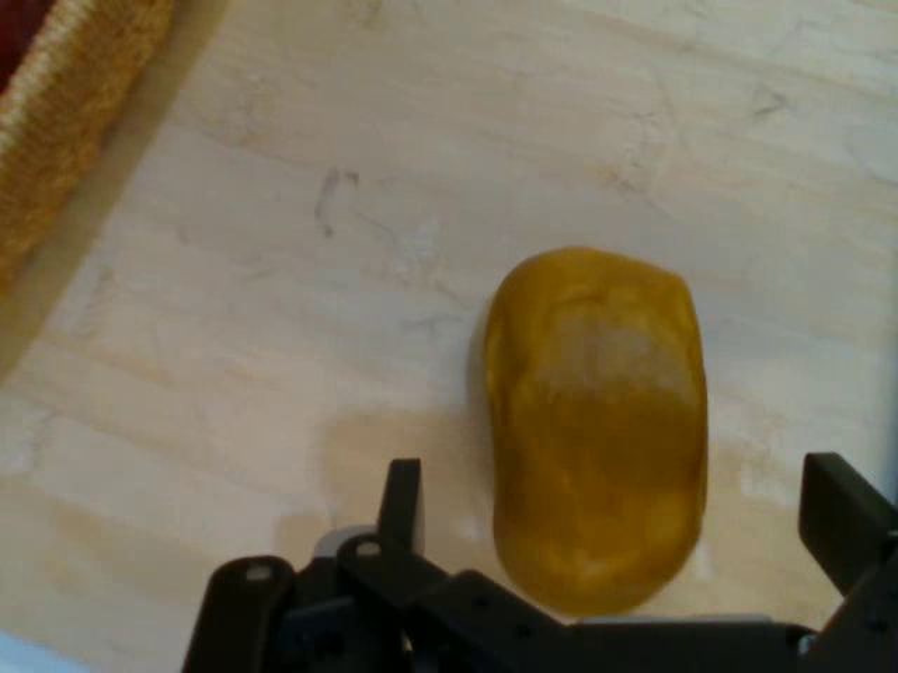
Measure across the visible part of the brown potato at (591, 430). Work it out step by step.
Real size ≈ 5.3 cm
Endpoints: (493, 437), (707, 423)
Apparent size = sqrt((707 - 493)^2 + (437 - 423)^2) = 214 px
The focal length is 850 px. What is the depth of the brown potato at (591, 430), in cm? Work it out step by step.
Depth = focal length * real size / apparent size = 850 * 5.3 / 214 = 21.1 cm
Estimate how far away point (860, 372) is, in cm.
25.2
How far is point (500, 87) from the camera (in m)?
0.276
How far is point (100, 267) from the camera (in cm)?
28.6
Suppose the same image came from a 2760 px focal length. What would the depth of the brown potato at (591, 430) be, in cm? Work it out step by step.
Depth = focal length * real size / apparent size = 2760 * 5.3 / 214 = 68.4 cm
